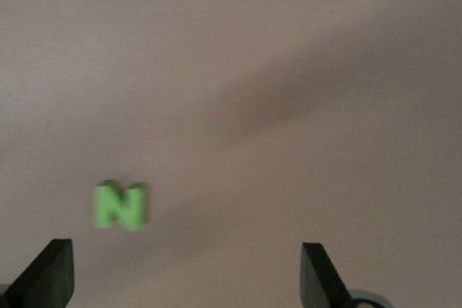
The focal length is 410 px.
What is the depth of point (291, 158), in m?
0.266
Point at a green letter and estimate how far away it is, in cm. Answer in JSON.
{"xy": [115, 204], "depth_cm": 27.5}
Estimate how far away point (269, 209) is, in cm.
27.6
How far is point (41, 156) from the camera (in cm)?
27.5
